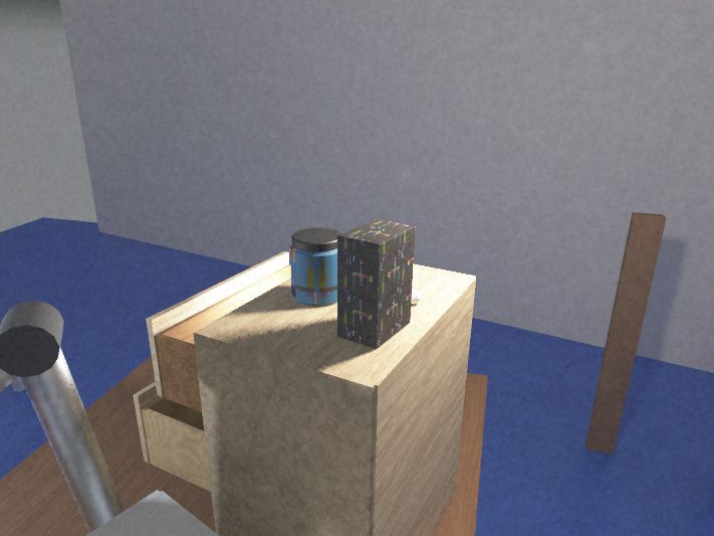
Operator: Estimate the camera's range to the box at (375,282). Round it. Tell me briefly.
Robot: 72 cm or so.
Operator: Which of these two is further from the camera: the jar at (314,266), the spot at pixel (171,410)? Answer in a sentence.
Robot: I think the spot at pixel (171,410).
Operator: Is the spot at pixel (471,453) nearer the camera than the spot at pixel (439,516), or is it the reverse? Answer in a sentence.
Robot: It's the spot at pixel (439,516).
Operator: Please tell me the depth of the spot at pixel (171,437) as seen from the camera. Round it. Answer in a sentence.
Robot: I'd say 95 cm.
Operator: Depth estimate for the spot at pixel (432,506), please. Round it. Answer in a sentence.
Robot: That's 102 cm.
